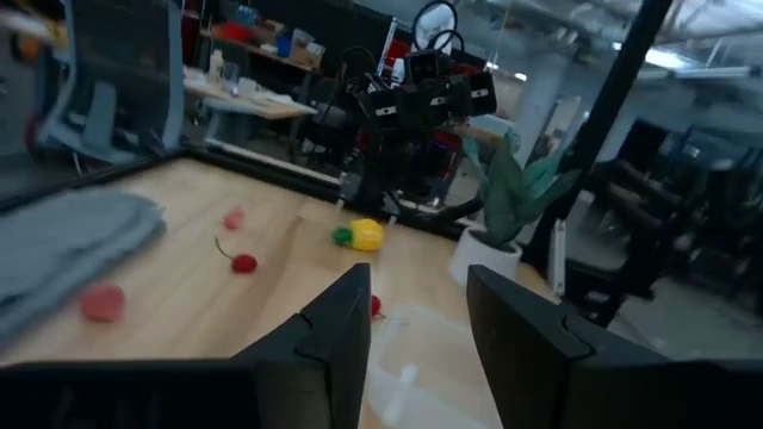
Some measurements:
Before grasping the grey cloth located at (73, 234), does the gripper need to go left?

Yes

Depth of the grey cloth from the viewer (m)?

Approx. 0.383 m

